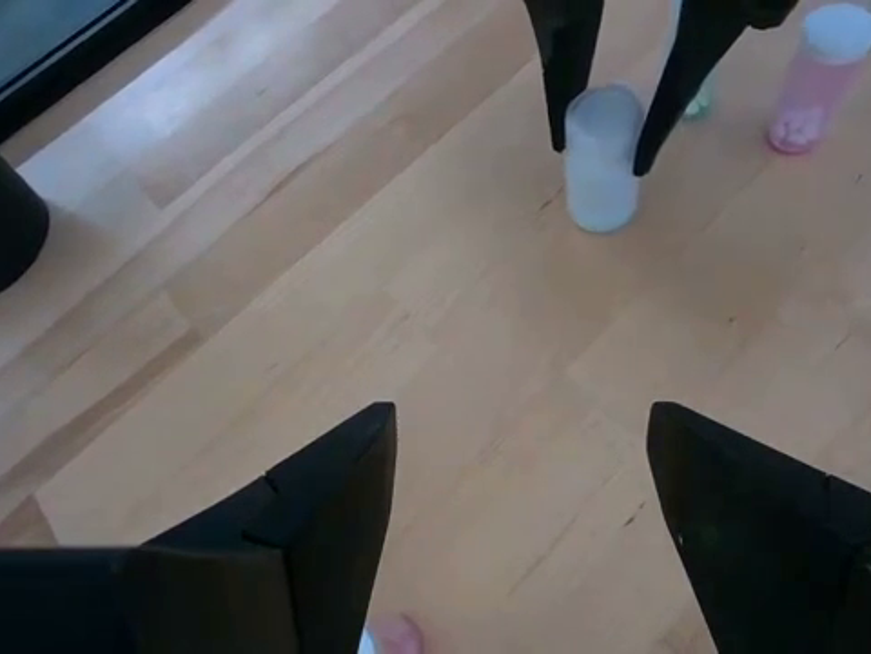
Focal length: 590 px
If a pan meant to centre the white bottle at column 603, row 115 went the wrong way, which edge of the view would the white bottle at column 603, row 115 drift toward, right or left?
right
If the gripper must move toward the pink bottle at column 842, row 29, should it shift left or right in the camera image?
right
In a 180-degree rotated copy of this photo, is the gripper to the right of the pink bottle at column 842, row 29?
yes
